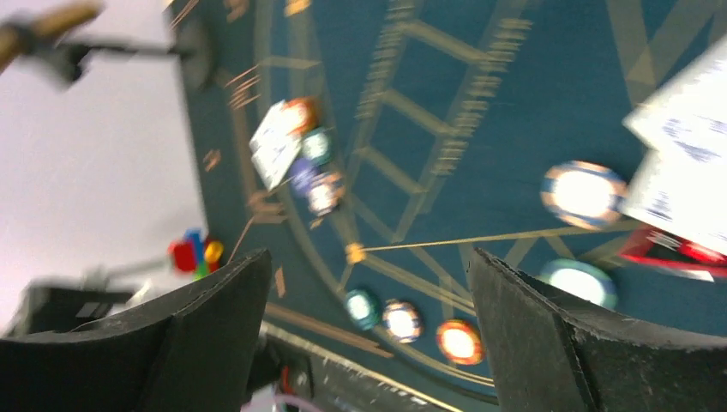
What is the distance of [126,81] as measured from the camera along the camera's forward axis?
707 millimetres

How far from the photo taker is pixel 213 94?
63.7 centimetres

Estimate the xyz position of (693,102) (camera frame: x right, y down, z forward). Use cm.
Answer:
(17.9, -6.0, 20.3)

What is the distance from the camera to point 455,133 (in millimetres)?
315

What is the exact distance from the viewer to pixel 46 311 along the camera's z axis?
0.987ft

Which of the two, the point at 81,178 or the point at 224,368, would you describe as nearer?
the point at 224,368

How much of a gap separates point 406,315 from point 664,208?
9.29 inches

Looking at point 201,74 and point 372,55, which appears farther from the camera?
point 201,74

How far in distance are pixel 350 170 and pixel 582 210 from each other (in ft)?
0.801

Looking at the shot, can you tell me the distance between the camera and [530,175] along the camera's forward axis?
277 mm

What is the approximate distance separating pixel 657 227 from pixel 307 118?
33.7 cm

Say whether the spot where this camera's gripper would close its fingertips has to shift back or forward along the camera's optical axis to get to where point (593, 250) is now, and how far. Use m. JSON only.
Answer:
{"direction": "forward", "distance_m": 0.106}

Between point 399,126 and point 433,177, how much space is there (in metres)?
0.061

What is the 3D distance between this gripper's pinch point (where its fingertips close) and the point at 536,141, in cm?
18.8

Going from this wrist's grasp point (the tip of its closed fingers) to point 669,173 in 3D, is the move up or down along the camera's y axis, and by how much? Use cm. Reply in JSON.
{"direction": "up", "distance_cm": 4.8}

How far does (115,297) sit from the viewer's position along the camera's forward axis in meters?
0.337

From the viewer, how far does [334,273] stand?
47.2cm

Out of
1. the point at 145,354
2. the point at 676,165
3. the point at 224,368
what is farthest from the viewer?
the point at 676,165

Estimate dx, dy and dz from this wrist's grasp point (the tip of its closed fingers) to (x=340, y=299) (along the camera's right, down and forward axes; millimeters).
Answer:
(-36, 87, 327)

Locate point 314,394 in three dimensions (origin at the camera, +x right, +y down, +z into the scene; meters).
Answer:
(-0.086, 0.281, 0.568)

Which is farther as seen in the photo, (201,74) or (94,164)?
(94,164)

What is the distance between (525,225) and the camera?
0.286m

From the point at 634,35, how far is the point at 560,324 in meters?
0.223

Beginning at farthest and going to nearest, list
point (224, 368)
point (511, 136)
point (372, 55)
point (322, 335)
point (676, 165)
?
point (322, 335)
point (372, 55)
point (511, 136)
point (676, 165)
point (224, 368)

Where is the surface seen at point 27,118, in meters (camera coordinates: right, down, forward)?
(-0.571, -0.155, 0.613)

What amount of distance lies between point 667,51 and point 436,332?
28.4 cm

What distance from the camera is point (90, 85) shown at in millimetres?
669
